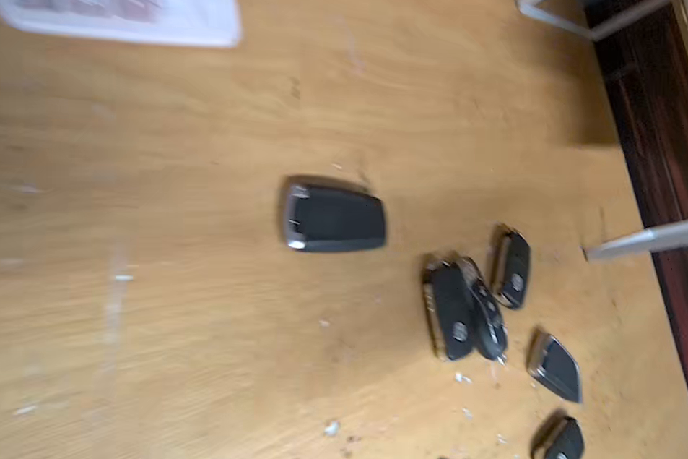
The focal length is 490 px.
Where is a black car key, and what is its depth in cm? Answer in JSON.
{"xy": [511, 246], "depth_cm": 43.3}
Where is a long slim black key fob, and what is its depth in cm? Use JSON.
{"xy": [449, 301], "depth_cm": 36.2}
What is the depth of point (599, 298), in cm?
56.0
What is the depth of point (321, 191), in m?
0.31
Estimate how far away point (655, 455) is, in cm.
56.1
